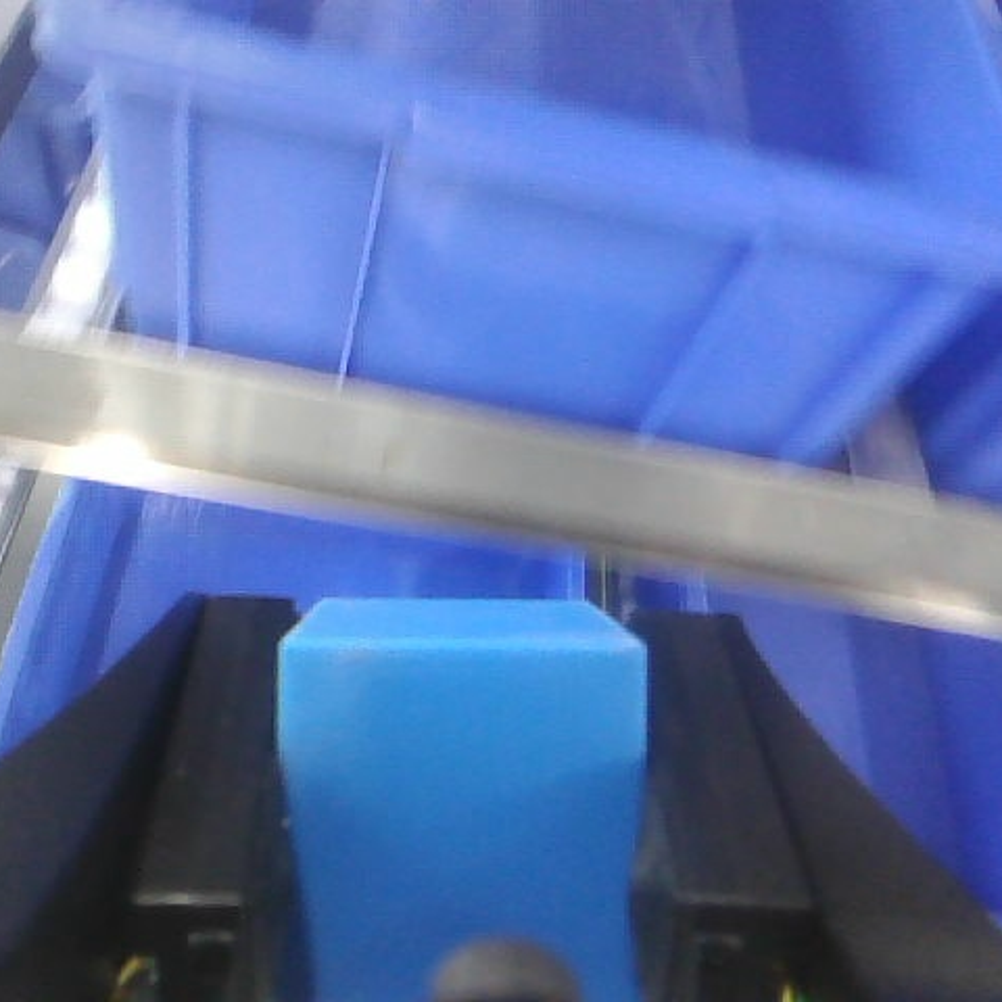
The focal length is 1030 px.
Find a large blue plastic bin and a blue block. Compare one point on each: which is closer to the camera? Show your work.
Large blue plastic bin: pixel (717, 251), depth ≈ 36.2 cm
Blue block: pixel (462, 740), depth ≈ 9.7 cm
Depths: 9.7 < 36.2
Answer: blue block
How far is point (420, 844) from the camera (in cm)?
9.8
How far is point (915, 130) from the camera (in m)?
0.501
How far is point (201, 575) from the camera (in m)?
0.872
